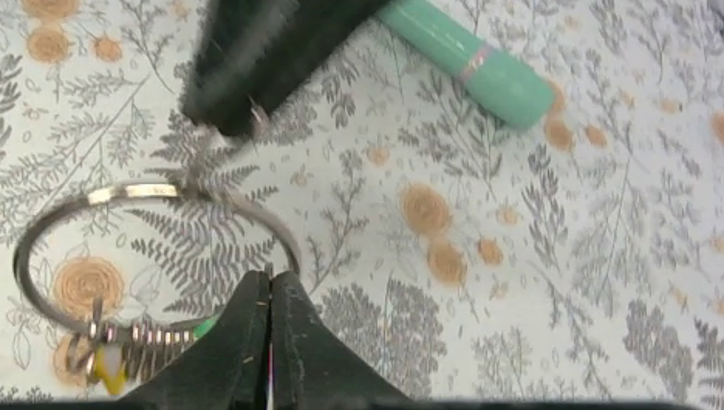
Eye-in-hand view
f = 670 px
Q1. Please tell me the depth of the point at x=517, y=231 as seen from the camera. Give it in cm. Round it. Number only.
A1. 51

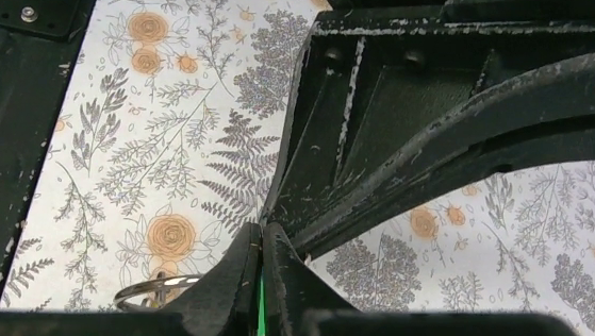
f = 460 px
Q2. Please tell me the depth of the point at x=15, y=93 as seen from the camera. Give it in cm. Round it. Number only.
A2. 38

